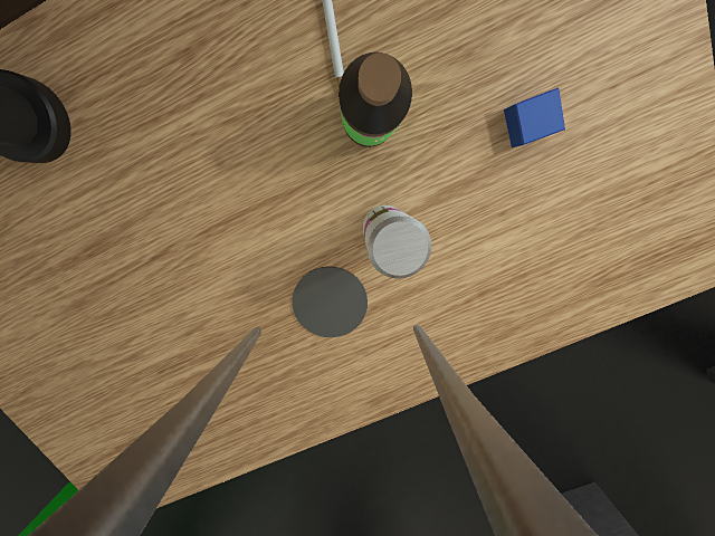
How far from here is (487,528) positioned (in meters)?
1.493

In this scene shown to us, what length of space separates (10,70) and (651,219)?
757 mm

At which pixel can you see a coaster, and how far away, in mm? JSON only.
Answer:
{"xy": [330, 302], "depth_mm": 396}

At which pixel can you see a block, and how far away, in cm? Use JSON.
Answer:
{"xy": [534, 118], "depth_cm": 31.9}

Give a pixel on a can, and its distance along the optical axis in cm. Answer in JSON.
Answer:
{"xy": [396, 242], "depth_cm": 24.4}

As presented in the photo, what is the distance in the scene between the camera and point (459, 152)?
0.352m

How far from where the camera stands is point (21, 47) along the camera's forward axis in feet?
1.043

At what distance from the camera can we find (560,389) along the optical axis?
1279 millimetres

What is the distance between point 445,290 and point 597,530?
1.638 m

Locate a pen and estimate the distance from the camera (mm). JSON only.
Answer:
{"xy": [333, 39], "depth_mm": 312}

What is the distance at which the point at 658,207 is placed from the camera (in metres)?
0.373

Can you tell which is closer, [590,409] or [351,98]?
[351,98]

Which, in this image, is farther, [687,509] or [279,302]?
[687,509]

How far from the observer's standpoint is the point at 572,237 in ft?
1.252

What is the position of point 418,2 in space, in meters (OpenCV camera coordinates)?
(0.063, -0.275, 0.313)

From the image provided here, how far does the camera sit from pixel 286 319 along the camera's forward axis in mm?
407

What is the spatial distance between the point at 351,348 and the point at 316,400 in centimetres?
9.8

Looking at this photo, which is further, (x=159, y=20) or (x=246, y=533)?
(x=246, y=533)

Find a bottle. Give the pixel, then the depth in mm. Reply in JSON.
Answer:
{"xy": [375, 95], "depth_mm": 213}

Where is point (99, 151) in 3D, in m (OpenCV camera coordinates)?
(-0.296, -0.134, 0.346)

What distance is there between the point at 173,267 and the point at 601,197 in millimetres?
540

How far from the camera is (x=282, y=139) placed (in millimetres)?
346
